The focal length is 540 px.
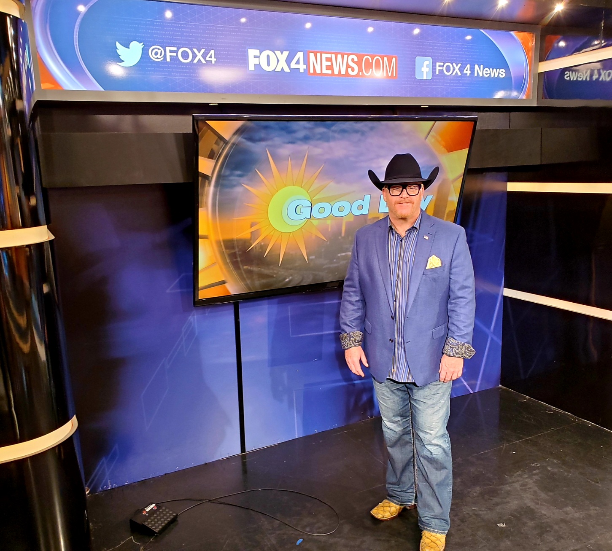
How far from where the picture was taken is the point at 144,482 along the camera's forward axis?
3.26 metres

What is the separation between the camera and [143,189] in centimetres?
303

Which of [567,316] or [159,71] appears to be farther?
[567,316]

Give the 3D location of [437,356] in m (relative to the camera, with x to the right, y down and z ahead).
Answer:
(0.61, 0.37, 2.52)

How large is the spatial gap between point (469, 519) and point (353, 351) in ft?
3.53

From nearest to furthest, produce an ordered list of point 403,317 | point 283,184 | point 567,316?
point 403,317
point 283,184
point 567,316

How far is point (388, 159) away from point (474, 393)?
2181 millimetres

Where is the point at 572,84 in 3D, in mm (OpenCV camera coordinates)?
(1841, -1317, 3754)

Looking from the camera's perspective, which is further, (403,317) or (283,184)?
(283,184)

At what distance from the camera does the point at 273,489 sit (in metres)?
3.15

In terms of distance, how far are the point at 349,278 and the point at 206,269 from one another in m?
0.82

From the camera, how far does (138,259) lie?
3.08 m

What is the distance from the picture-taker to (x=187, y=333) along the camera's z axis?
329cm

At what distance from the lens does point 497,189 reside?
4203 millimetres

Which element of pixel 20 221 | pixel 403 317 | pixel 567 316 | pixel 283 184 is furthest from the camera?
pixel 567 316

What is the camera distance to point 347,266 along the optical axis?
348 cm

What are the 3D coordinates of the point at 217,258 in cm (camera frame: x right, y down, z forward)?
(-49, -10, 303)

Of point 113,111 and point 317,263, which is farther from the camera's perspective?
point 317,263

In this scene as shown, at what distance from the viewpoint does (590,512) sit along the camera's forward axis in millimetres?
2826

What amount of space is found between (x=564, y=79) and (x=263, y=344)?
2.77 m

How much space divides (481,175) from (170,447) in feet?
9.54

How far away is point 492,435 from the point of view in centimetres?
368

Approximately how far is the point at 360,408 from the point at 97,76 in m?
2.73
